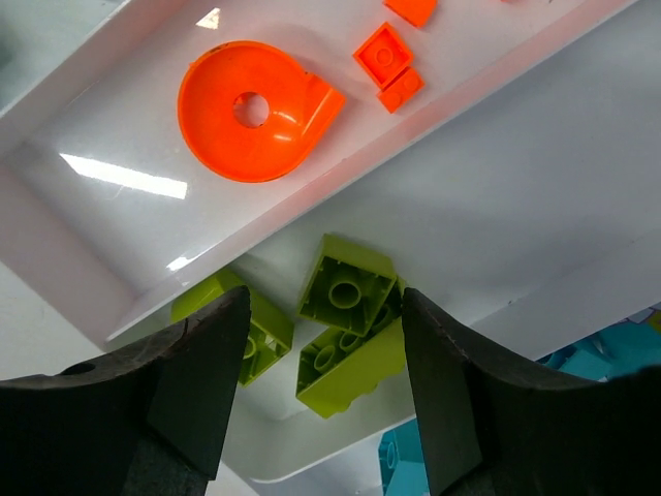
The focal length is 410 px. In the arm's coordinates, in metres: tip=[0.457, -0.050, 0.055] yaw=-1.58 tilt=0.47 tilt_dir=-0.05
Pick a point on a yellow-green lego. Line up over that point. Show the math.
Yellow-green lego: pixel (352, 279)
Going straight down, the gripper lands at: (325, 275)
Gap right in the picture ~ 0.011 m
Gap up in the picture ~ -0.001 m
Picture right, in the arm's axes = (cos(yaw), sin(yaw)) = (cos(-1.58), sin(-1.58)) = (-0.009, -1.000)
Picture up, in the arm's axes = (-sin(yaw), cos(yaw)) = (1.000, -0.009)
Move = gap right * picture right + gap up * picture up = 0.011 * (-0.009, -1.000) + (-0.001) * (1.000, -0.009) = (-0.001, -0.011) m
Target = tip + move = (0.457, -0.050) + (-0.001, -0.011) = (0.456, -0.061) m
Distance to move = sqrt((-0.001)**2 + (-0.011)**2) = 0.011 m
Lined up before the move (within 0.02 m)? 0.011 < 0.02, so yes
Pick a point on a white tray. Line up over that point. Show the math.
White tray: pixel (108, 252)
Going straight down, the gripper lands at: (325, 275)
Gap right in the picture ~ -0.096 m
Gap up in the picture ~ 0.003 m
Picture right, in the arm's axes = (cos(yaw), sin(yaw)) = (cos(-1.58), sin(-1.58)) = (-0.009, -1.000)
Picture up, in the arm's axes = (-sin(yaw), cos(yaw)) = (1.000, -0.009)
Move = gap right * picture right + gap up * picture up = -0.096 * (-0.009, -1.000) + 0.003 * (1.000, -0.009) = (0.004, 0.096) m
Target = tip + move = (0.457, -0.050) + (0.004, 0.096) = (0.461, 0.046) m
Distance to move = sqrt(0.004**2 + 0.096**2) = 0.096 m
Lined up before the move (within 0.02 m)? 0.096 >= 0.02, so no
